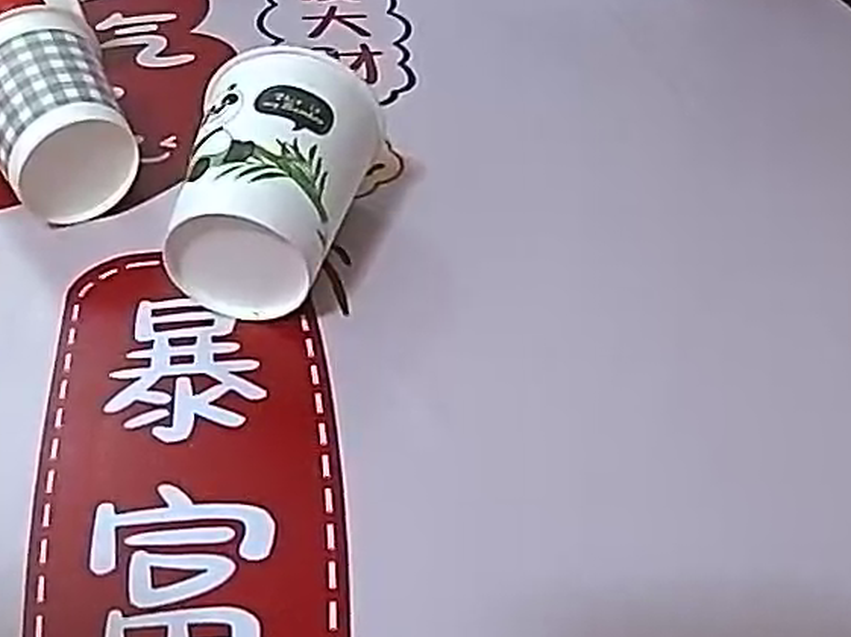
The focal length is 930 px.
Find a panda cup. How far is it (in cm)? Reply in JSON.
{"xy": [272, 185], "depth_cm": 30.2}
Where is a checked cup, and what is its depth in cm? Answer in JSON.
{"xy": [44, 109], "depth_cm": 34.0}
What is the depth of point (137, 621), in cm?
25.2
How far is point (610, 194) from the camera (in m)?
0.399
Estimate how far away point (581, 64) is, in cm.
49.0
